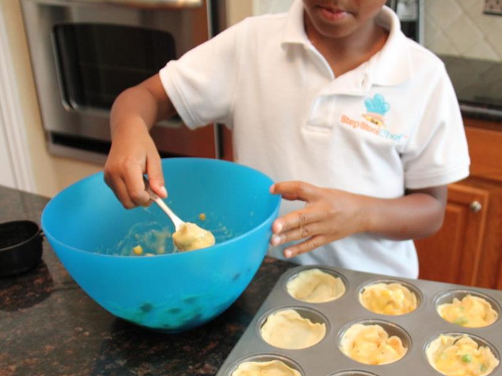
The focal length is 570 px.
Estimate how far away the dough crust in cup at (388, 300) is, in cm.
88.7
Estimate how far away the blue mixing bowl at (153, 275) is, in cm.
86.9
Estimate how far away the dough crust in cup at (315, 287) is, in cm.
92.7
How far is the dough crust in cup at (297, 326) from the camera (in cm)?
82.7
